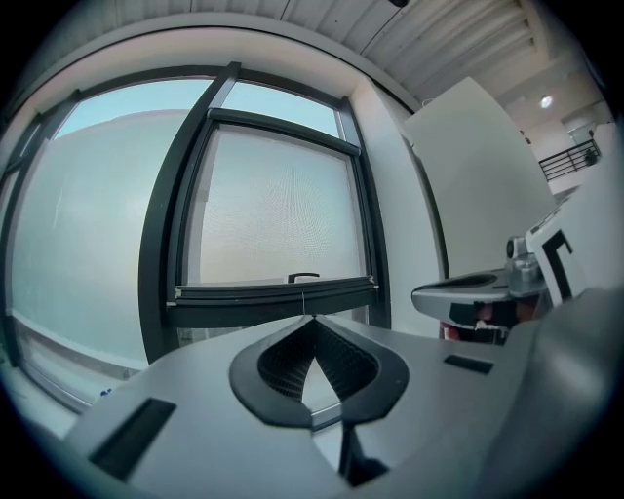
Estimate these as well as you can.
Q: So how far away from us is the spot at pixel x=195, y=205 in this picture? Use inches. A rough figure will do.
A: 18 inches
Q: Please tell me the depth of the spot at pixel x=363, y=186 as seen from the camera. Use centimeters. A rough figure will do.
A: 76 centimeters
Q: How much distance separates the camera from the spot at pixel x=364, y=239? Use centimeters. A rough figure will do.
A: 73 centimeters
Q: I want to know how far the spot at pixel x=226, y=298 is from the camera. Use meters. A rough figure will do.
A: 0.41 meters
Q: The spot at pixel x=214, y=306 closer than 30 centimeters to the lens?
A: no
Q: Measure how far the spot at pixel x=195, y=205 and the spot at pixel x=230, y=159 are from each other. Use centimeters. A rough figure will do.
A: 26 centimeters
